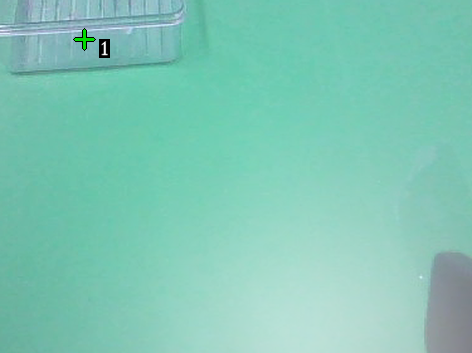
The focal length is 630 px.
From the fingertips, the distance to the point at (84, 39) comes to 31.5 cm.
